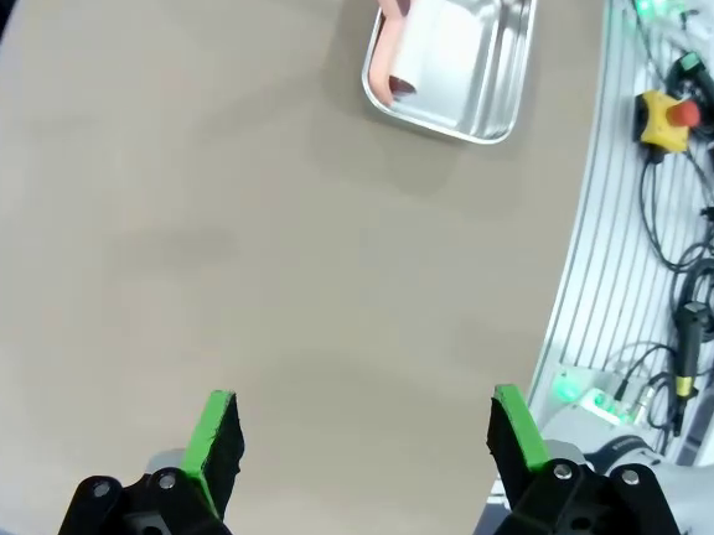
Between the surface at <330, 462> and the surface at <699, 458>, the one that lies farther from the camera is the surface at <699, 458>.
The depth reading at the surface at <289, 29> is 34.4 cm.
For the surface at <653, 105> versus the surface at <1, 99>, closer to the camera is the surface at <1, 99>.
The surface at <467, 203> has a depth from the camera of 38.8 cm.
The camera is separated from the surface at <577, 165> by 40.3 cm.
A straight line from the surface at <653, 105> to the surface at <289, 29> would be 51.9 cm long.
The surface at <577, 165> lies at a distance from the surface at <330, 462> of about 37.3 cm.
